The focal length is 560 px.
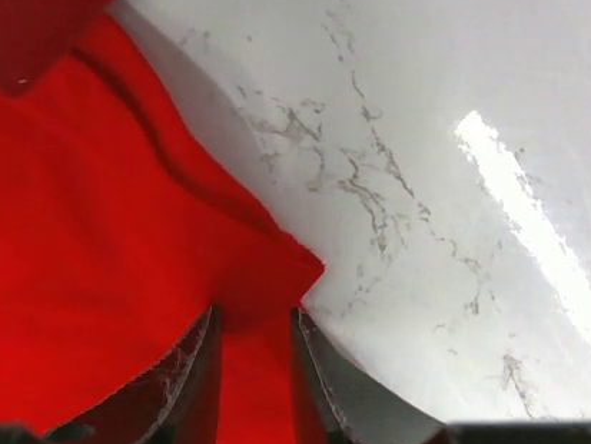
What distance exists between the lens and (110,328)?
0.16 m

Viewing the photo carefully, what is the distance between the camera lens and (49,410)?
6.93 inches

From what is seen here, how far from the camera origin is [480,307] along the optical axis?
14.8cm

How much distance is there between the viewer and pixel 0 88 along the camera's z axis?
4.48 inches

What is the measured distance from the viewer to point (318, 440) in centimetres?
8.7

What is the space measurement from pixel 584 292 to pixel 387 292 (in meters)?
0.05

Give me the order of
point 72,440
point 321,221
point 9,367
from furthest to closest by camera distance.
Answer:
point 9,367 → point 321,221 → point 72,440

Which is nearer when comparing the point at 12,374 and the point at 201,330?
the point at 201,330

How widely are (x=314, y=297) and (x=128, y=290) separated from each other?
0.05 metres

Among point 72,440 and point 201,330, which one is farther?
point 201,330

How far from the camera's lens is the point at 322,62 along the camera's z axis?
137mm

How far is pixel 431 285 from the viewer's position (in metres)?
0.15

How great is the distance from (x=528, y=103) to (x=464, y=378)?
0.07 m

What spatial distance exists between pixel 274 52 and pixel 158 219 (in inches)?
2.08

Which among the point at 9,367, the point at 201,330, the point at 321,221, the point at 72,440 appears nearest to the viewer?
the point at 72,440

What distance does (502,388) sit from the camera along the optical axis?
0.504 ft

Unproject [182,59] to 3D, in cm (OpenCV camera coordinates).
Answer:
(-2.9, -4.1, 14.2)

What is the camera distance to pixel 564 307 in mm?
144

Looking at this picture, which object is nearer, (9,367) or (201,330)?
(201,330)

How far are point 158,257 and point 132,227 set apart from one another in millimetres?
11

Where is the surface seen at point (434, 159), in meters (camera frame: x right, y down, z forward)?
(0.034, -0.015, 0.139)

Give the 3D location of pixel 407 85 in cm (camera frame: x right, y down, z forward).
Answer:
(2.6, -3.2, 13.5)

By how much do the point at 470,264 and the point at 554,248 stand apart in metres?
0.02
